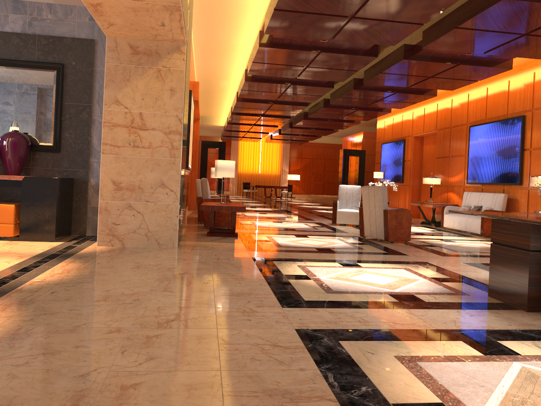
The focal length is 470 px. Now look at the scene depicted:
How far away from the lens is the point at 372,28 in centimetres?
690

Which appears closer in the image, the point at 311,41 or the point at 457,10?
the point at 457,10

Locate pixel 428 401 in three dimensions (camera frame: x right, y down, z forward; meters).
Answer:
(0.70, 0.97, 2.08)

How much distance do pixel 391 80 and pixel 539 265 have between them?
7091 mm

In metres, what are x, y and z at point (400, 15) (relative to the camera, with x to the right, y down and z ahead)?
(1.76, -2.28, 6.34)

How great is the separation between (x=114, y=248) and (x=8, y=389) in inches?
162

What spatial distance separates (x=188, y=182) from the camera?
1077cm

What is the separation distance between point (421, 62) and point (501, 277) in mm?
5515

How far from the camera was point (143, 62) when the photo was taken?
6171 mm

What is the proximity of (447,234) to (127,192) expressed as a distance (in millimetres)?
6909

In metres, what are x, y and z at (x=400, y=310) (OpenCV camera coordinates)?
(1.01, 0.97, 3.62)

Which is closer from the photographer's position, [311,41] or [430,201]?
[311,41]

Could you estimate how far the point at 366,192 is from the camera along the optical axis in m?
8.23

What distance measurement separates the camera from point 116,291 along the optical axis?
3801 millimetres

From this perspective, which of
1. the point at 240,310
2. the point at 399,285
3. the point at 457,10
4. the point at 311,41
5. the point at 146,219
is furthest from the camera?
the point at 311,41

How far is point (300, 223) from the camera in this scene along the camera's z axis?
434 inches

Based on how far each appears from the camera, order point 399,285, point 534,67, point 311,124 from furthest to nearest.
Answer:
1. point 311,124
2. point 534,67
3. point 399,285

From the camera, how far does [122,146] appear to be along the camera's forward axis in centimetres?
615

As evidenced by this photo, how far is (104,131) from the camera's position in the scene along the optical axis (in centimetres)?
611

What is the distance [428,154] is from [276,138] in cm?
1111

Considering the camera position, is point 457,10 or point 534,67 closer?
point 457,10

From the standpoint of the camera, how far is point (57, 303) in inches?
132

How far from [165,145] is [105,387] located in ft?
14.5
